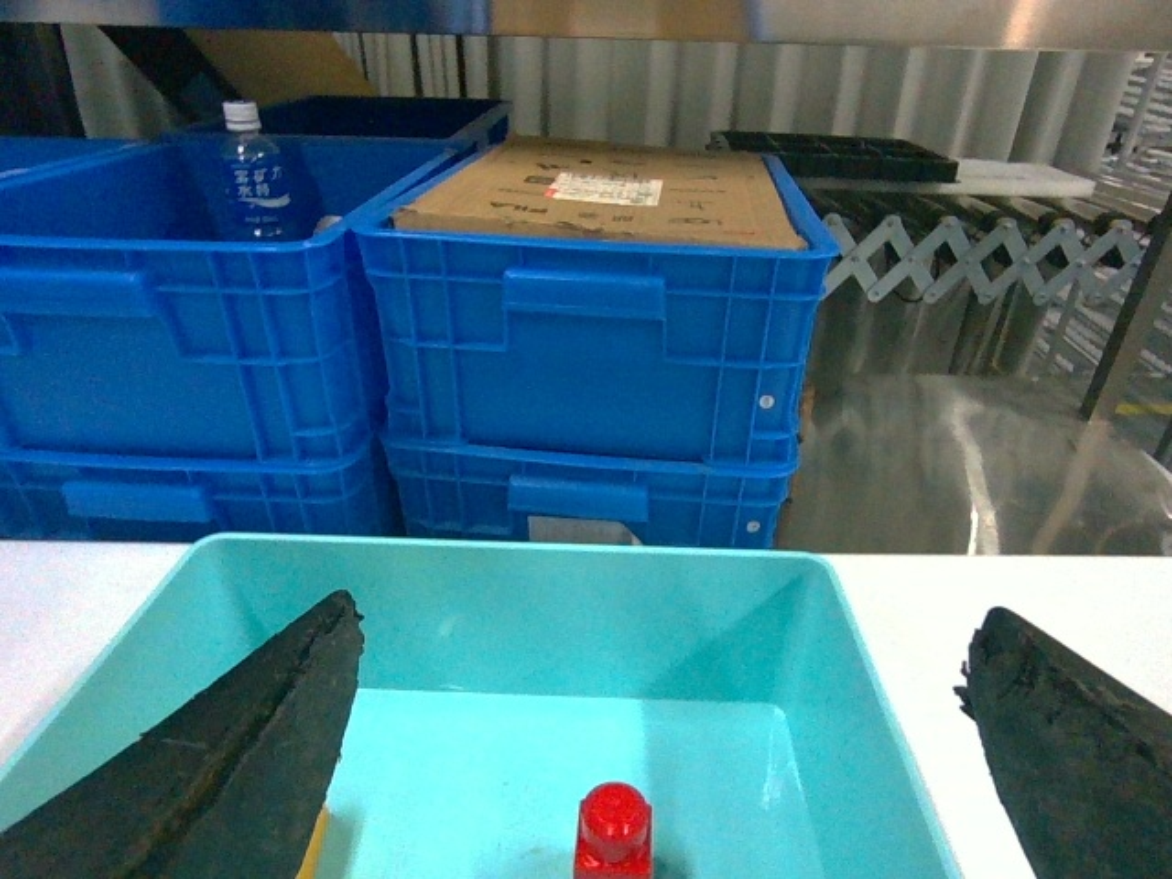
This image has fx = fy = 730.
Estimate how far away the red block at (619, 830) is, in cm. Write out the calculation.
Real size ≈ 2.9 cm
Edges: (577, 830), (652, 830)
Apparent size = 652 − 577 = 75 px
Depth = focal length × real size / apparent size = 730 × 2.9 / 75 = 28.2 cm
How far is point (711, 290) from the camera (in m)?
0.469
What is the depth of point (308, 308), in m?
0.462
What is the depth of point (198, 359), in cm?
47.5
